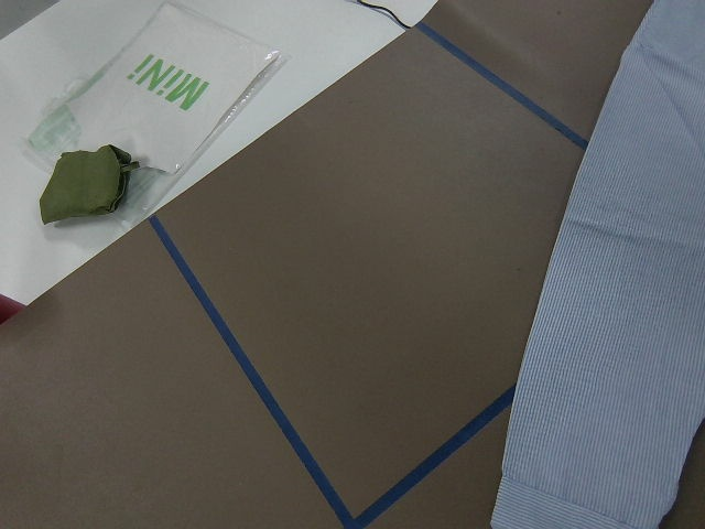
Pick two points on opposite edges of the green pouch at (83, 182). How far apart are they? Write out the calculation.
True span ≈ 12.6 cm
Edges: (46, 189), (128, 176)
Span in pixels = sqrt((128 - 46)^2 + (189 - 176)^2) = 83 px
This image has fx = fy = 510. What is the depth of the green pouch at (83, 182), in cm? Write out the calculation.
Depth = focal length * true span / span in pixels = 510 * 12.6 / 83 = 77.4 cm
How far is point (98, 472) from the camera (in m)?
0.478
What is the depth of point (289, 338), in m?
0.496
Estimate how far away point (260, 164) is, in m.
0.592
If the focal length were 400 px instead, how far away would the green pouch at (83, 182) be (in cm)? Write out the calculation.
Depth = focal length * true span / span in pixels = 400 * 12.6 / 83 = 60.7 cm
